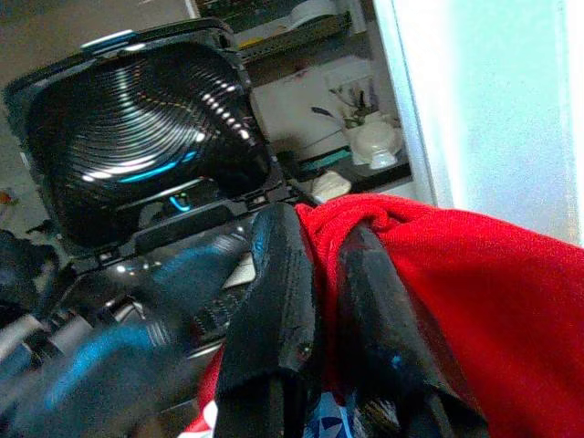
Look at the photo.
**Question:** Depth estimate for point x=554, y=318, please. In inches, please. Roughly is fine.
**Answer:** 3in, roughly.

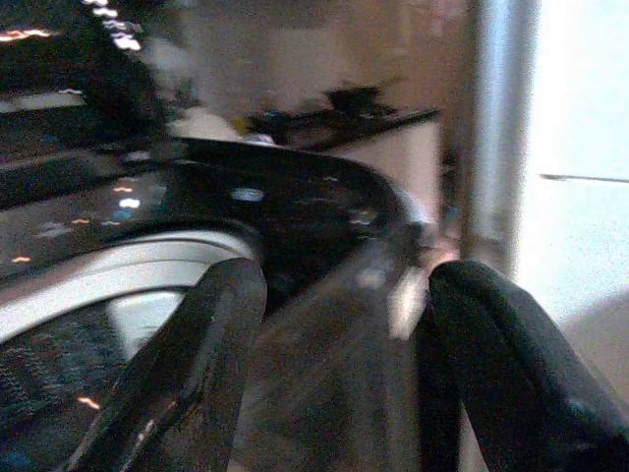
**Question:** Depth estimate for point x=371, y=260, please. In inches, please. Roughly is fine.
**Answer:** 12in, roughly.

